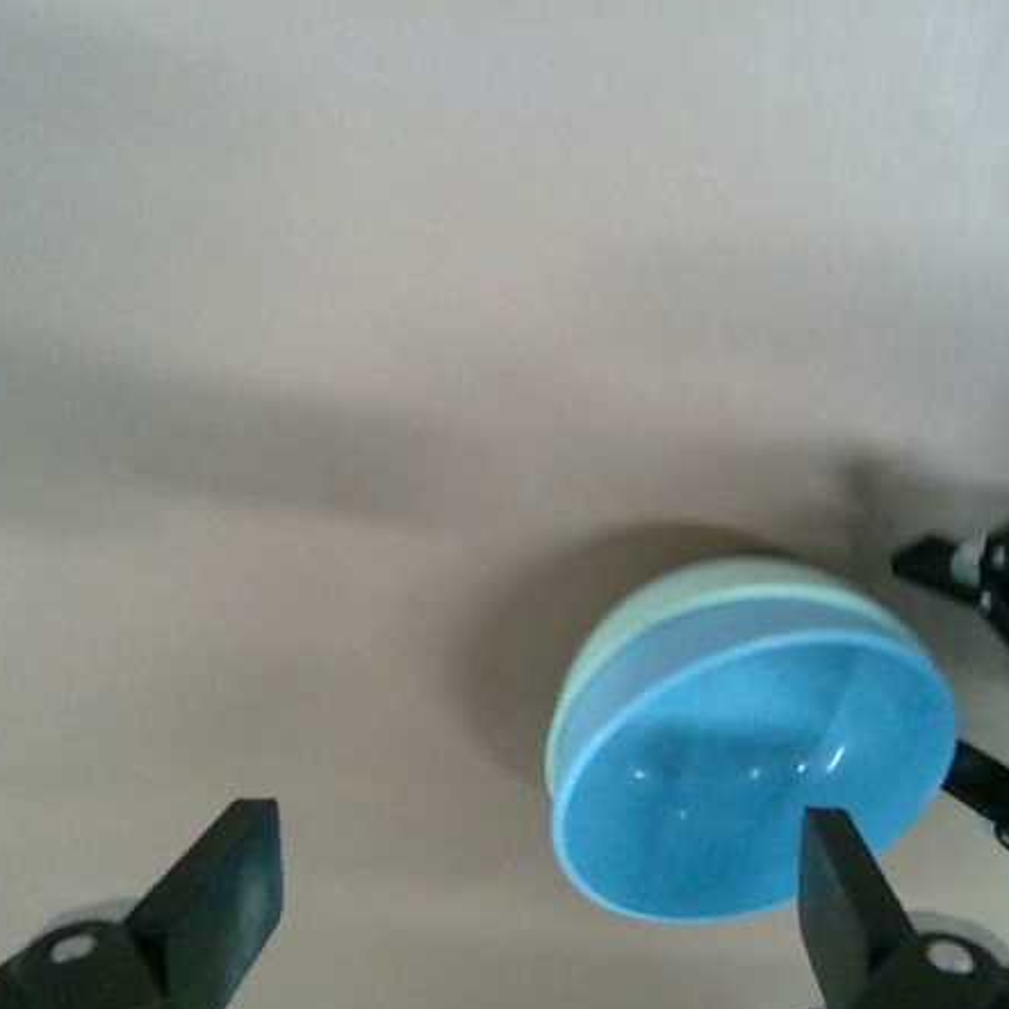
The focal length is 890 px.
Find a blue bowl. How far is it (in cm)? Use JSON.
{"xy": [752, 782], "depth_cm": 33.0}
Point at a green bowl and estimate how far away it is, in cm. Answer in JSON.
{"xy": [595, 645], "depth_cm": 27.5}
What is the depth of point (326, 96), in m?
0.241
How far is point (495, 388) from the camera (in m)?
0.283
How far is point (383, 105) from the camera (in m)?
0.243
